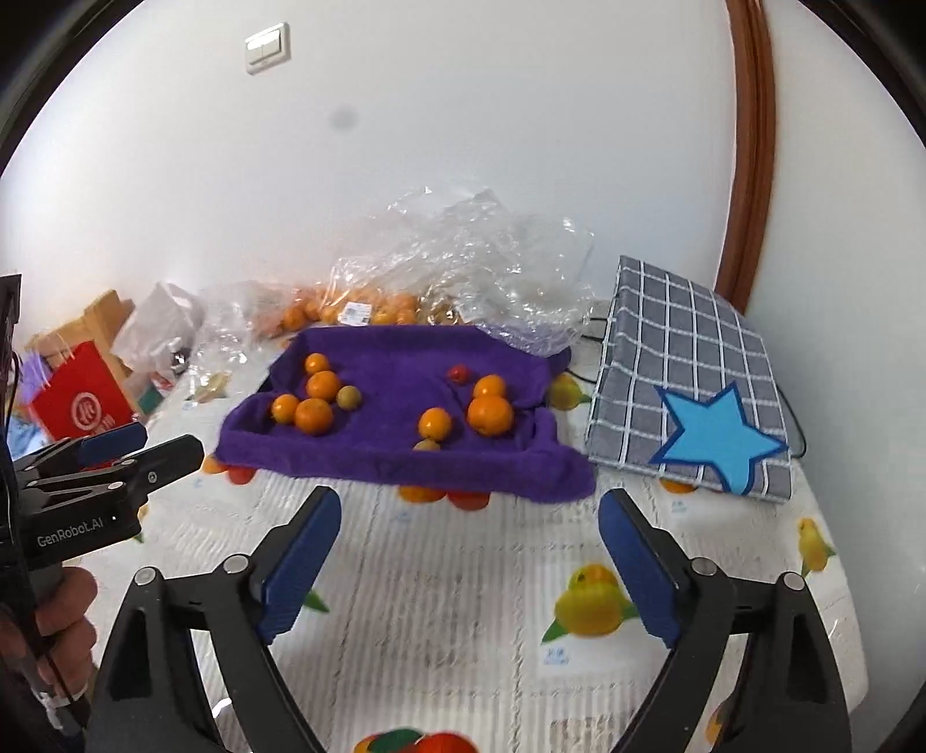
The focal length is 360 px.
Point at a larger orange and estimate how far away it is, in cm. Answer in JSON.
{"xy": [490, 414], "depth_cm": 33.0}
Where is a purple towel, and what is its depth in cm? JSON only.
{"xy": [400, 367], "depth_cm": 44.8}
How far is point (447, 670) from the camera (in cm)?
19.0
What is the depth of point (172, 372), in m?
0.554
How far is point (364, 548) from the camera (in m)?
0.269
